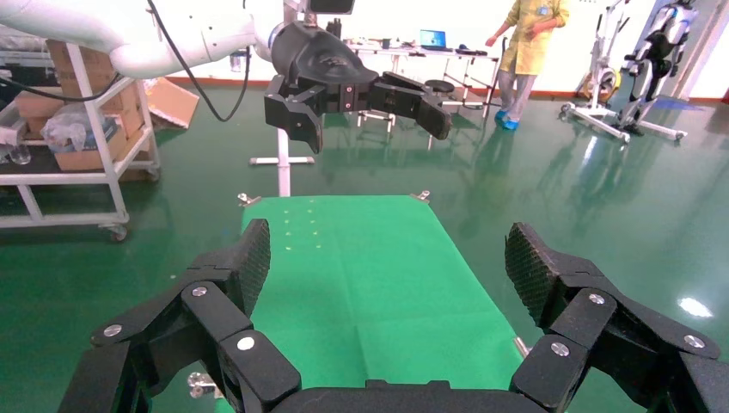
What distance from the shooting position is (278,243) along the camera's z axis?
0.964 m

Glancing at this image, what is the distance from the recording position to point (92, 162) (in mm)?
1746
